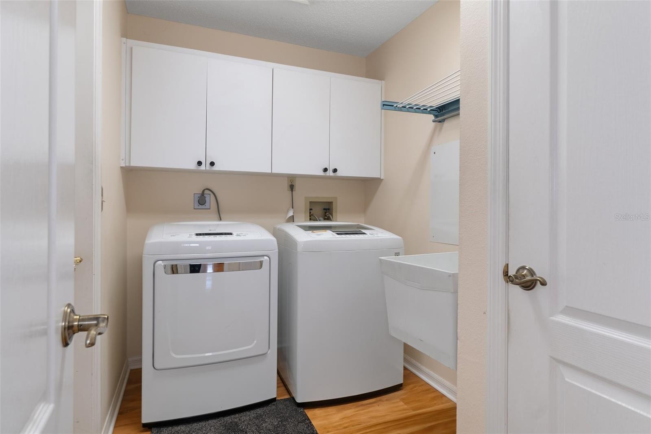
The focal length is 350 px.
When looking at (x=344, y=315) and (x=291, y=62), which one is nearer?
(x=344, y=315)

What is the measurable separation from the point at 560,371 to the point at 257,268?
140 cm

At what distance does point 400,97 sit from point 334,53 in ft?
2.44

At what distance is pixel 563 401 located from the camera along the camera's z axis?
0.87m

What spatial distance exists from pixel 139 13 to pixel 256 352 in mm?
2265

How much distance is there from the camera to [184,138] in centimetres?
212

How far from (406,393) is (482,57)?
1.88 metres

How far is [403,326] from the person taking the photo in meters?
1.34

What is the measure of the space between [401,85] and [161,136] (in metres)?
1.64

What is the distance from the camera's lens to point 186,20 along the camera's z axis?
7.65 ft

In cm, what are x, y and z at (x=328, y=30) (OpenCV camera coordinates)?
(2, -132, 244)

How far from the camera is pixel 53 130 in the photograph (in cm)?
49

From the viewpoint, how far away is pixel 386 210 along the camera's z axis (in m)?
2.64

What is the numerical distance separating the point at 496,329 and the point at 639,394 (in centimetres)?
35

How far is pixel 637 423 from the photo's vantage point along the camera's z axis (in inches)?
28.7

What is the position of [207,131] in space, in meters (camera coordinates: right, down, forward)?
(-0.74, -0.53, 2.17)

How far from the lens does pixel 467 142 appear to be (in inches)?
45.4

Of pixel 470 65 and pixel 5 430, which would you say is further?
pixel 470 65

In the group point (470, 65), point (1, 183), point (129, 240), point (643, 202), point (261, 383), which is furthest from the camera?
point (129, 240)

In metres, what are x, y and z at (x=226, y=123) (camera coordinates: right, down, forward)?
(-0.64, -0.60, 2.21)

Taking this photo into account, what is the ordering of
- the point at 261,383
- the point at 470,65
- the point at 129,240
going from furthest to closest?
the point at 129,240, the point at 261,383, the point at 470,65

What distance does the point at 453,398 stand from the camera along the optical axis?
2000 mm

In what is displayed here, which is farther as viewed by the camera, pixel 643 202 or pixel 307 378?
pixel 307 378
